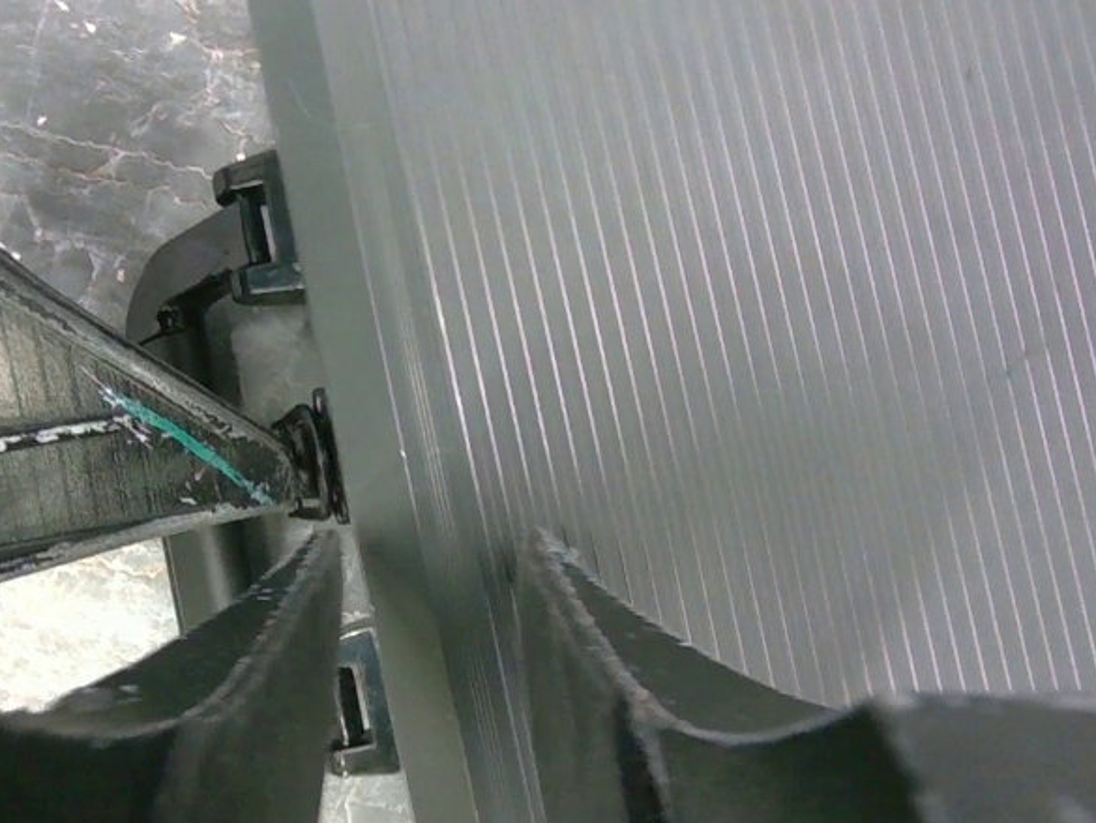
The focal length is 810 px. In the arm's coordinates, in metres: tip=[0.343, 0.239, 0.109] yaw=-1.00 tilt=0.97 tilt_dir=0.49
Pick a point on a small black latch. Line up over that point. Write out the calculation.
Small black latch: pixel (362, 745)
Where the gripper would land: (429, 543)
Gap right in the picture ≈ -0.011 m
Gap up in the picture ≈ -0.051 m
Picture right, in the arm's axes = (cos(yaw), sin(yaw)) = (cos(-1.00), sin(-1.00)) = (0.540, -0.841)
Picture up, in the arm's axes = (-sin(yaw), cos(yaw)) = (0.841, 0.540)
Move = gap right × picture right + gap up × picture up = -0.011 × (0.540, -0.841) + (-0.051) × (0.841, 0.540) = (-0.049, -0.018) m
New position = tip + move = (0.343, 0.239) + (-0.049, -0.018) = (0.294, 0.221) m
Distance to move = √((-0.049)² + (-0.018)²) = 0.052 m
Lined up before the move (within 0.02 m)? 0.052 ≥ 0.02, so no
